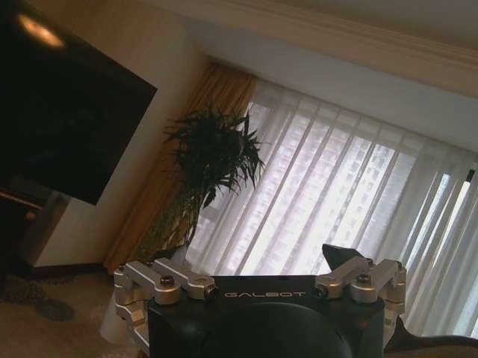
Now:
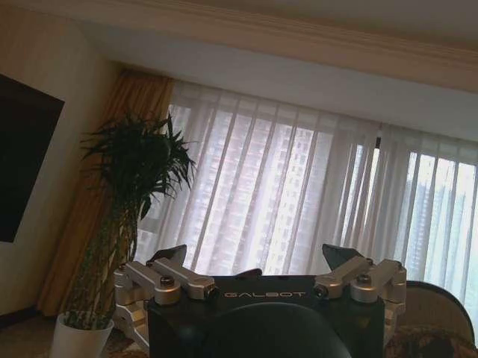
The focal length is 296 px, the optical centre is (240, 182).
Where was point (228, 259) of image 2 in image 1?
[277, 260]
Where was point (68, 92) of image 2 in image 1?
[161, 81]
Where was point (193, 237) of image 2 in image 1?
[249, 232]
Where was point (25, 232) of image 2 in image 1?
[106, 198]
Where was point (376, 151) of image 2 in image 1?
[466, 184]
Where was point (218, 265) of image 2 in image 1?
[267, 264]
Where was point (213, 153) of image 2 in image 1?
[283, 152]
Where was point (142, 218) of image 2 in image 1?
[204, 206]
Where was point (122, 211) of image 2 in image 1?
[189, 197]
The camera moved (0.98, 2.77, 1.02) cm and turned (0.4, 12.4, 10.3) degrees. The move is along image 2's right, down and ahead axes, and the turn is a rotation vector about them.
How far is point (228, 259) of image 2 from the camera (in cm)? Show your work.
Match in image 1: (277, 260)
Lens distortion: small
Without the rotation = (277, 260) rotated by (-0.4, -12.4, -10.3) degrees = (226, 259)
Shift in x = 226 − 228 = -2 px, too small to triangulate
Depth by eye ≈ 250.2 cm
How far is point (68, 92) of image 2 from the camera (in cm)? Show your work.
Match in image 1: (161, 81)
Lens distortion: small
Without the rotation = (161, 81) rotated by (-0.4, -12.4, -10.3) degrees = (69, 97)
Shift in y = 97 − 92 = 5 px, too small to triangulate
Depth by eye ≈ 221.6 cm
